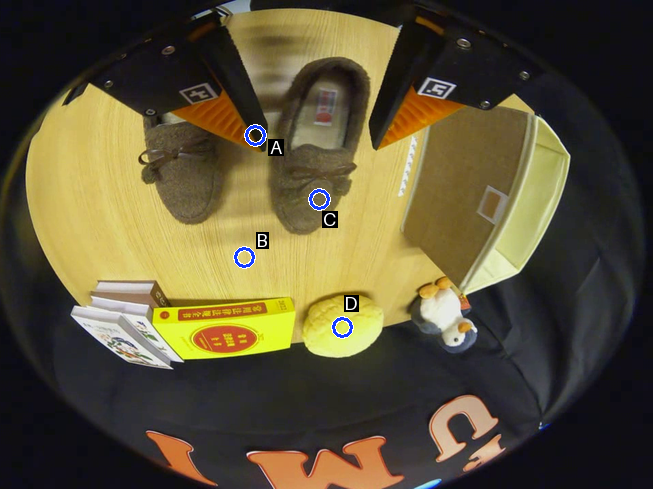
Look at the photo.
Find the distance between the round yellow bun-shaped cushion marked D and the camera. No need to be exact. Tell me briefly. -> Roughly 371 mm.
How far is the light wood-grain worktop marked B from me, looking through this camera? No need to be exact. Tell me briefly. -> 325 mm or so.
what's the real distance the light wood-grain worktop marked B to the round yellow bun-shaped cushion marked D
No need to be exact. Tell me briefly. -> Looks like 217 mm.
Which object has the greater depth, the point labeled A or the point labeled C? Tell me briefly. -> Probably the point labeled C.
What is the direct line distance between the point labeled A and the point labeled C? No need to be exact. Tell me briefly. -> That's roughly 105 mm.
